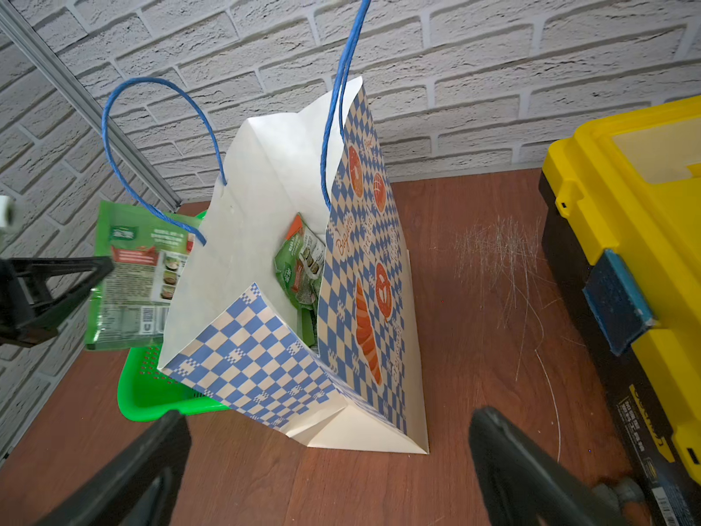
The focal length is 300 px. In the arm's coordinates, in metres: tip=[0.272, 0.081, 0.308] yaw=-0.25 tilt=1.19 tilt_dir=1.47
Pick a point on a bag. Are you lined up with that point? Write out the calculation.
Bag: pixel (282, 393)
Spot straight below the gripper: (431, 495)
Offset right in the picture ≈ -0.074 m
Offset up in the picture ≈ 0.044 m
Picture right, in the arm's axes = (cos(yaw), sin(yaw)) = (cos(-0.25), sin(-0.25)) = (0.969, -0.247)
Picture up, in the arm's axes = (-sin(yaw), cos(yaw)) = (0.247, 0.969)
Move = offset right × picture right + offset up × picture up = -0.074 × (0.969, -0.247) + 0.044 × (0.247, 0.969) = (-0.061, 0.061) m
Target = tip + move = (0.272, 0.081) + (-0.061, 0.061) = (0.211, 0.142) m
Length of the move = √((-0.061)² + 0.061²) = 0.086 m
Lined up (within 0.02 m)? 0.086 ≥ 0.02, so no
